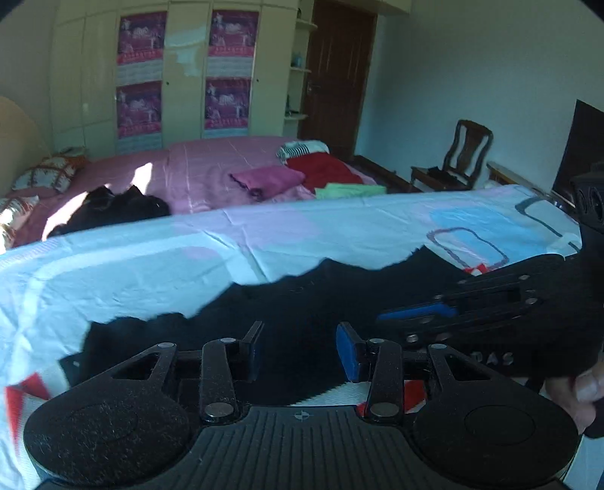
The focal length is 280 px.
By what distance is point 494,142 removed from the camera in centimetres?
182.0

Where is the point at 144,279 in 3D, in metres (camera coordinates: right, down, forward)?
(-0.150, 0.017, 0.240)

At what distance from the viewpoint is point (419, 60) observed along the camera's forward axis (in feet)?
7.221

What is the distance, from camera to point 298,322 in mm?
211

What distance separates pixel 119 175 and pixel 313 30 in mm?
2398

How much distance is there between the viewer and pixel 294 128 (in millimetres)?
2721

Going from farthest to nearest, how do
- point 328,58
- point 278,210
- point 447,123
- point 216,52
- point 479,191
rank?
point 328,58, point 447,123, point 216,52, point 479,191, point 278,210

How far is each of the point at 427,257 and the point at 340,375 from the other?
18.4 cm

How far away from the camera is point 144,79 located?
161.0 cm

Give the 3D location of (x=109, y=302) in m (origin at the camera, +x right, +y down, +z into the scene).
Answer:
(-0.173, 0.037, 0.209)

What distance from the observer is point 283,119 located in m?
2.375

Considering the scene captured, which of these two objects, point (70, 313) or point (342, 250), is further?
point (342, 250)

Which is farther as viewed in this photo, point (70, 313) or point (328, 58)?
point (328, 58)

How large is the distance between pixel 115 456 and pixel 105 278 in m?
0.248

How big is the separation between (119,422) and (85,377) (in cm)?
13.4

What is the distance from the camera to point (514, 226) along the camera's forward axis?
1.516ft

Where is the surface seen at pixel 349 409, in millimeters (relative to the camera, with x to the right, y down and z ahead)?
(12, 36, 62)

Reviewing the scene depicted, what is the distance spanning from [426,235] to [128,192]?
890mm

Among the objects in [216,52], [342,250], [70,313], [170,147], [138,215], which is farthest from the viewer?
[216,52]

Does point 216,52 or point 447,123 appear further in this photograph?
point 447,123

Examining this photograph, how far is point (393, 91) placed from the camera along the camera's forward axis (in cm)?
266.3

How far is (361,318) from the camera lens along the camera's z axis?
8.63 inches

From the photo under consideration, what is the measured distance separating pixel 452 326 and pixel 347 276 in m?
0.137
